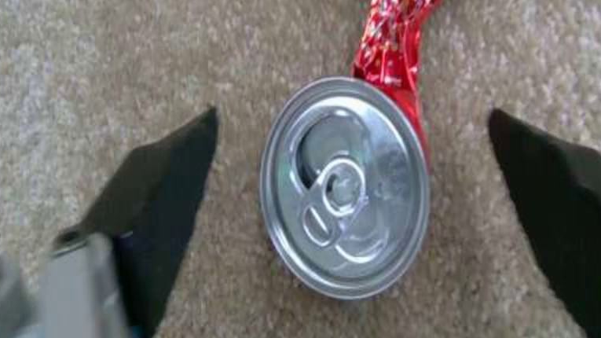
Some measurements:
Tell me how wide the can near (361, 242) is. Measure in meters. Leave out the unit.
0.056
How far from the camera would you say the can near (361, 242) is? Measure in meters. Leave out the unit.
0.126
